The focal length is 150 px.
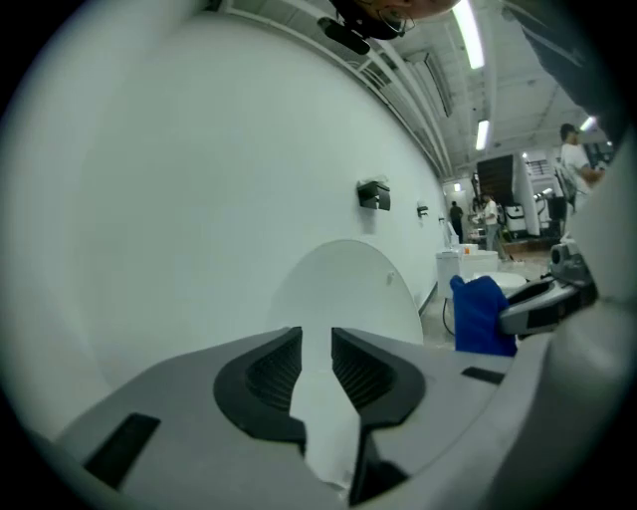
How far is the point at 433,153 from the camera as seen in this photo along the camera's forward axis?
2599 millimetres

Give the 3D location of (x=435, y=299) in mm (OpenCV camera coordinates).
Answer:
(1433, 554, 1524)

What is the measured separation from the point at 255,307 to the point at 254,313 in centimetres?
1.7

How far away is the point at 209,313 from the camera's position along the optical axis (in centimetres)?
30.6

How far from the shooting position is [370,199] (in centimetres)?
69.5

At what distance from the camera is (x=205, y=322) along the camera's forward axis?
0.30 meters

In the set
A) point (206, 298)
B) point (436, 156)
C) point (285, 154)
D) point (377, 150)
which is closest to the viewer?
point (206, 298)

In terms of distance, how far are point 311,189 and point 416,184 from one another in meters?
1.68

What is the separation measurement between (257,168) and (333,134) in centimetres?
49.6

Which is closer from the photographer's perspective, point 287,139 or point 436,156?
point 287,139

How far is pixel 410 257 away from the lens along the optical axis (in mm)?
1141

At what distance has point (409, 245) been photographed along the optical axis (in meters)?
1.14

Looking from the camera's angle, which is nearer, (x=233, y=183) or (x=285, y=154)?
(x=233, y=183)

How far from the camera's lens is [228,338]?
1.068ft

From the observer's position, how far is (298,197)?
49.2 centimetres

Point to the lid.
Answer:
[343,290]

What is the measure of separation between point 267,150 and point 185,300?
19.47 inches

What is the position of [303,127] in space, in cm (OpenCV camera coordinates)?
(-6.5, -53.3, 52.1)
